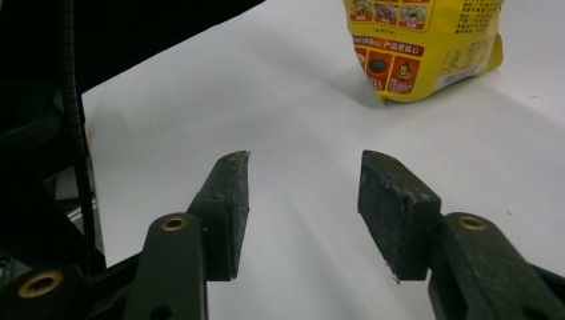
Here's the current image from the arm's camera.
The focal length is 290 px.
the point at (436, 136) or the point at (511, 234) nearer to camera
point at (511, 234)
Work out how far the point at (520, 20) is from the camera's viewpoint. Answer in inches. Just the number.
9.6
How far from the camera would you say the pouch at (428, 46) is in inches? Just the number.
6.9
Depth reading at the point at (559, 230) in inches? Just the number.
5.8
How far does the camera sit from the point at (423, 139) in inches? Just the number.
7.8
The pouch at (428, 46) and the point at (511, 234): distance in inches? Just the number.
4.5
